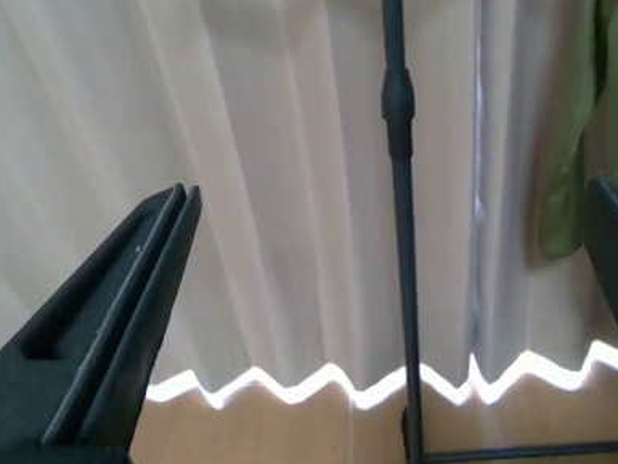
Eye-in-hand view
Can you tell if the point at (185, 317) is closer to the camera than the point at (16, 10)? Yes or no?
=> No.
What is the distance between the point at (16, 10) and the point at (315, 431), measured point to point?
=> 904 millimeters.
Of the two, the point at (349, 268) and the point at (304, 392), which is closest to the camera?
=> The point at (349, 268).
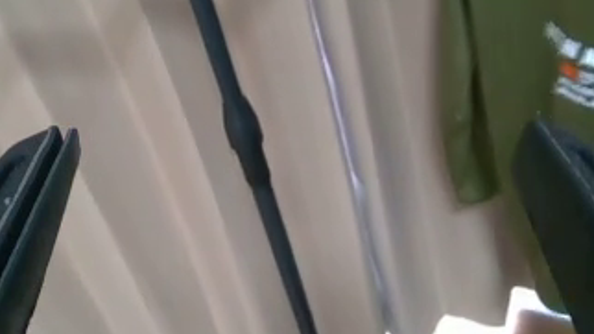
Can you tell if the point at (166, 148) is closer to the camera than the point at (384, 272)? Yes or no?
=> Yes.
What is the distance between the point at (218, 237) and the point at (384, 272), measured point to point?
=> 289 millimeters.
